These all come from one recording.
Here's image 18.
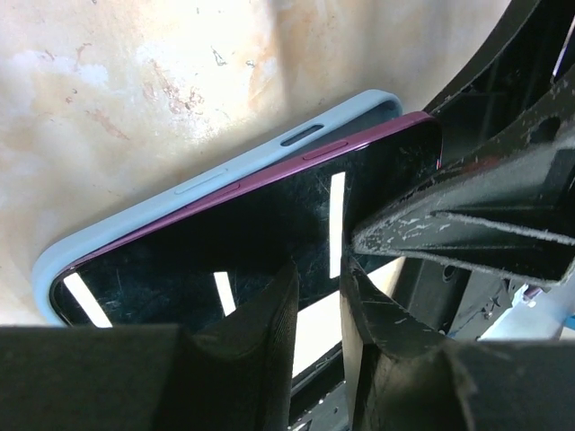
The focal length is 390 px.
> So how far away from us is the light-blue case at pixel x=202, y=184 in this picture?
0.128 metres
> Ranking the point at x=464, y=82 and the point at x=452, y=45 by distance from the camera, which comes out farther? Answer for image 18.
The point at x=452, y=45
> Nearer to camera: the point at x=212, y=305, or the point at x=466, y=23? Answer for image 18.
The point at x=212, y=305
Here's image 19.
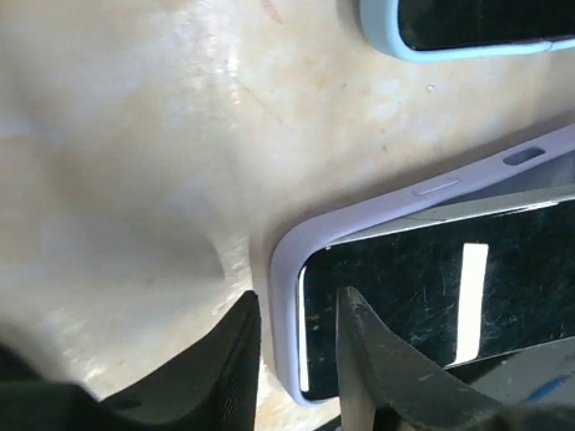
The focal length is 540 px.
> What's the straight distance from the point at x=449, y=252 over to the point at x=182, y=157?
0.090 metres
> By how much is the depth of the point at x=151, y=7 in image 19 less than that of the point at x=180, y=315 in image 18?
0.026 metres
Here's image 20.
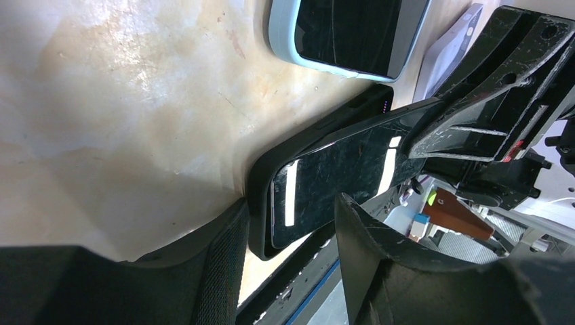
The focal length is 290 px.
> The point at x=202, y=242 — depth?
0.086 metres
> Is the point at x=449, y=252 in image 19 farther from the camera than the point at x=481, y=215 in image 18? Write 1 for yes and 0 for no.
1
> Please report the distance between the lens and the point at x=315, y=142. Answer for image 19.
0.149 metres
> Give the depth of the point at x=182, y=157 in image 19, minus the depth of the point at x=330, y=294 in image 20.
-0.241 metres
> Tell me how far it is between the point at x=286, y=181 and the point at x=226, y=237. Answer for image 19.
0.022 metres
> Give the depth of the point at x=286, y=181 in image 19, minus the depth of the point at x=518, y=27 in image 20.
-0.050 metres
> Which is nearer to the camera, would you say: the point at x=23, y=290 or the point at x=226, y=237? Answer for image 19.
The point at x=23, y=290
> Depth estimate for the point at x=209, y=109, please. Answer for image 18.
0.130 metres
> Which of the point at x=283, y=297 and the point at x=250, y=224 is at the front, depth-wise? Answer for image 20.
The point at x=250, y=224
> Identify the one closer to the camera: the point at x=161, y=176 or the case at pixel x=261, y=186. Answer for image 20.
The point at x=161, y=176
